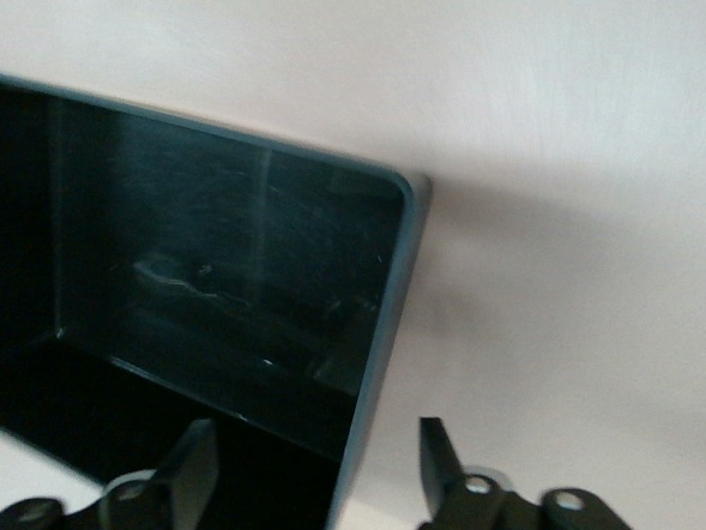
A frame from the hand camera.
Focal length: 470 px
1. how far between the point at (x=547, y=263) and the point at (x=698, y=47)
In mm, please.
Approximately 126 millimetres.
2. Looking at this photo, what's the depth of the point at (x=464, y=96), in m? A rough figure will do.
It's 0.27 metres away.
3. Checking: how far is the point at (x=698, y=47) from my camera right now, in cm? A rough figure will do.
That's 22 centimetres.
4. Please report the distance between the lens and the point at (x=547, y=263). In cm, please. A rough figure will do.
Its depth is about 27 centimetres.
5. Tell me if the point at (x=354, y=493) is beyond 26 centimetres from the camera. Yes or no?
yes
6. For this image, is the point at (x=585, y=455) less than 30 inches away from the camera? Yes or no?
yes
